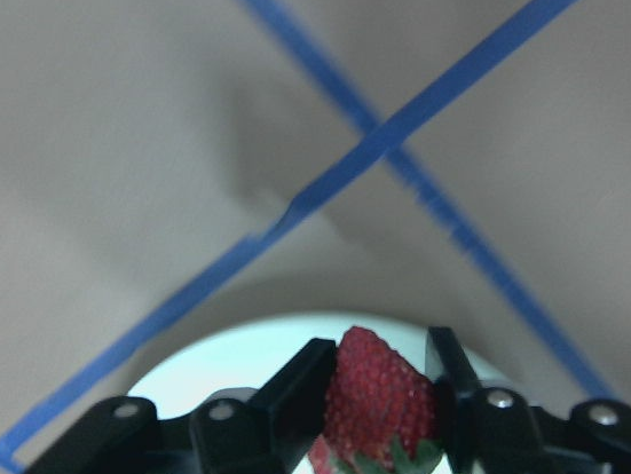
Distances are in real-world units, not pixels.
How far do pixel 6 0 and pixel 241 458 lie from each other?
6.63 inches

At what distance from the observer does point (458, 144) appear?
7.57 inches

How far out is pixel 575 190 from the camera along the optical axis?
19.8cm

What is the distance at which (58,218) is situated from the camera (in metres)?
0.21

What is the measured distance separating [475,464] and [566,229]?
0.14 meters

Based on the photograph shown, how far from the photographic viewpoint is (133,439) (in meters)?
0.10

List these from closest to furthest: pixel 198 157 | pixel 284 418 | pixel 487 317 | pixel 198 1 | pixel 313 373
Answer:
pixel 284 418, pixel 313 373, pixel 198 1, pixel 198 157, pixel 487 317

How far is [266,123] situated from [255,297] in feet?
0.23

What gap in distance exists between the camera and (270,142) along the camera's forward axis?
7.66 inches

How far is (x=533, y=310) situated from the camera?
21.9 cm

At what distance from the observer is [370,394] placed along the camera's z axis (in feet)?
0.48

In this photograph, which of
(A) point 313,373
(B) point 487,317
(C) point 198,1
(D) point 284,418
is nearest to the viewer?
(D) point 284,418

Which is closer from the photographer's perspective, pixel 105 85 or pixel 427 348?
pixel 427 348

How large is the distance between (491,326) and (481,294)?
1.7cm

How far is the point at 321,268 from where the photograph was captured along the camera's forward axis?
213 millimetres

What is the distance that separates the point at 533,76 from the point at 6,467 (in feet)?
0.95

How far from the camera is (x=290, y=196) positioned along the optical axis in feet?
0.66

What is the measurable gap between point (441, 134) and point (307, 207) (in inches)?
2.22

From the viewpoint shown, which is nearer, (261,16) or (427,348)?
(427,348)

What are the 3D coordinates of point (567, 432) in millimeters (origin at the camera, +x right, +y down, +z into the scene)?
(51, 40, 107)

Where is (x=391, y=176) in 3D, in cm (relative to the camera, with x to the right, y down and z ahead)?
(2.8, -2.2, 19.8)

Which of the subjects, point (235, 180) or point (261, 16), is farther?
point (235, 180)

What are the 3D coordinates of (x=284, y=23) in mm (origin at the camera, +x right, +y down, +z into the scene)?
(-10, -71, 178)
